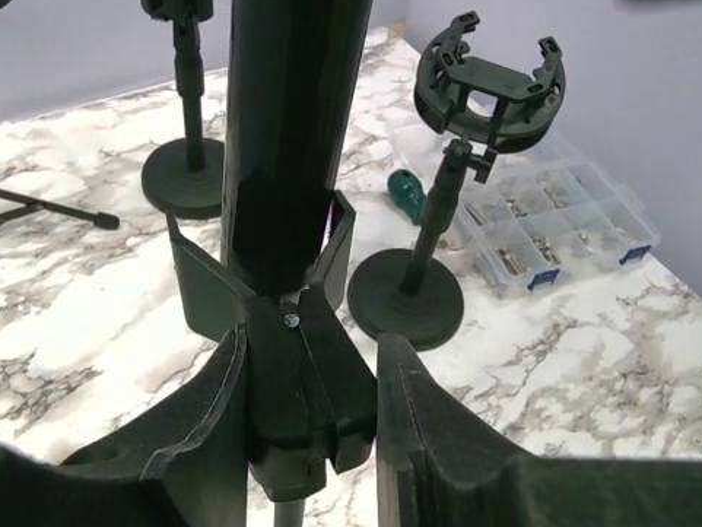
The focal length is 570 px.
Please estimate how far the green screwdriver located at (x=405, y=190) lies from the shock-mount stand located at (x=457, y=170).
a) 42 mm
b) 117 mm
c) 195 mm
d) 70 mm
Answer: c
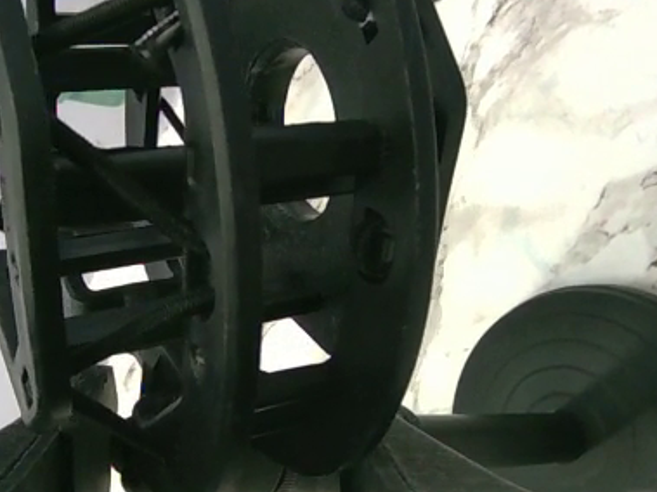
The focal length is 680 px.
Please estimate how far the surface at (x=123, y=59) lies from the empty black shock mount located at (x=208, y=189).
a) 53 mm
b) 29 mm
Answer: b
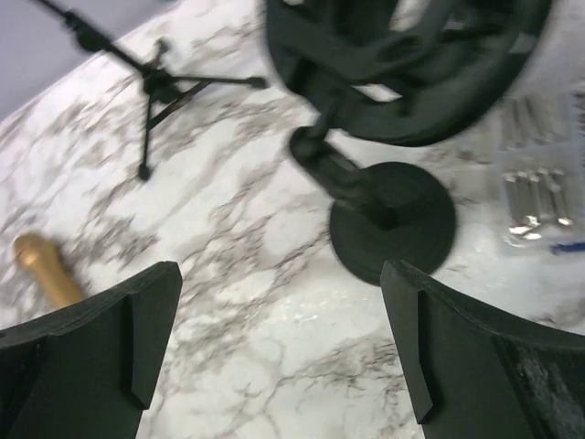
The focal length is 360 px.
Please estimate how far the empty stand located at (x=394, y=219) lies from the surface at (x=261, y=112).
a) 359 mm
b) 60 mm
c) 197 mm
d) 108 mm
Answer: c
